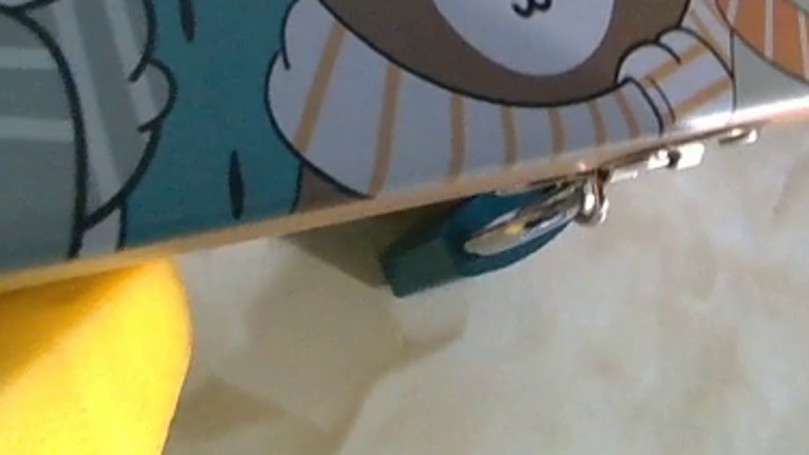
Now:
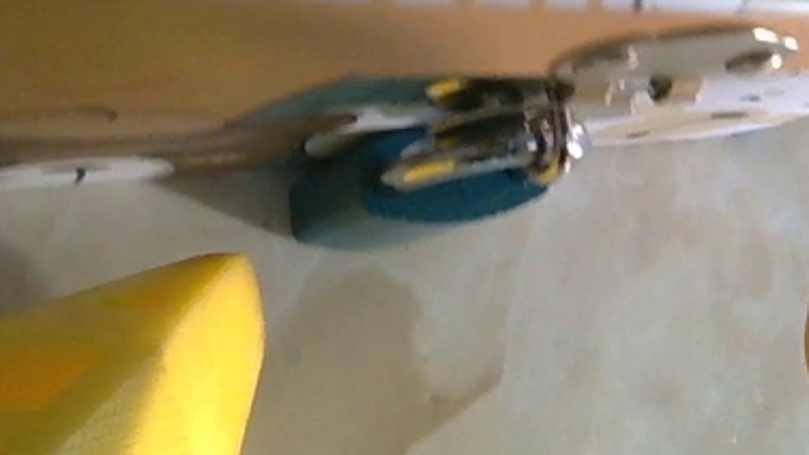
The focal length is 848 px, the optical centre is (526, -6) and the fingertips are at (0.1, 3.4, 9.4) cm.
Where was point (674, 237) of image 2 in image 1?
[629, 235]
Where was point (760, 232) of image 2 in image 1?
[707, 241]
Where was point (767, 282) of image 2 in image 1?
[710, 283]
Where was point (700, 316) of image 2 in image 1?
[646, 306]
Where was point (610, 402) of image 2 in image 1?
[557, 368]
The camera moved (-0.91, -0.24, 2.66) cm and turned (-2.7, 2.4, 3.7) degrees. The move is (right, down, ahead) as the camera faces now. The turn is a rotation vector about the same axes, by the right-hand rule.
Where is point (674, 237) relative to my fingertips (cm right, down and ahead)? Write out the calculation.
Match in image 1: (629, 235)
Lens distortion: small
With the camera's turn undone = (629, 235) rotated by (2.7, -2.4, -3.7) degrees = (606, 186)
Parallax in x = 606 − 674 = -68 px
Pixels from centre = 606 − 526 = 80 px
Depth = (focal length × move right − pixels from centre × move ahead) ÷ parallax = (848 × (-0.91) − 80 × 2.66) ÷ (-68) = (-771.68 − 212.8) ÷ (-68) = -984.48 ÷ (-68) = 14.5 cm
Right of the camera = (x − centre x) × depth ÷ focal length = (674 − 526) × 14.5 ÷ 848 = 2.5 cm
Down from the camera = (y − centre y) × depth ÷ focal length = (237 − (-6)) × 14.5 ÷ 848 = 4.2 cm
Offset = (right, down, depth) − fingertips = (2.5, 4.2, 14.5) − (0.1, 3.4, 9.4) = (2.4, 0.8, 5.1) cm
If I closed now, would that point be between the fingertips? no
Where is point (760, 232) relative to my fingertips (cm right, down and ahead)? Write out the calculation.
Match in image 1: (707, 241)
Lens distortion: small
With the camera's turn undone = (707, 241) rotated by (2.7, -2.4, -3.7) degrees = (682, 186)
Parallax in x = 682 − 760 = -78 px
Pixels from centre = 682 − 526 = 156 px
Depth = (focal length × move right − pixels from centre × move ahead) ÷ parallax = (848 × (-0.91) − 156 × 2.66) ÷ (-78) = (-771.68 − 414.96) ÷ (-78) = -1186.64 ÷ (-78) = 15.2 cm
Right of the camera = (x − centre x) × depth ÷ focal length = (760 − 526) × 15.2 ÷ 848 = 4.2 cm
Down from the camera = (y − centre y) × depth ÷ focal length = (232 − (-6)) × 15.2 ÷ 848 = 4.3 cm
Offset = (right, down, depth) − fingertips = (4.2, 4.3, 15.2) − (0.1, 3.4, 9.4) = (4.1, 0.9, 5.8) cm
If I closed now, would that point be between the fingertips? no
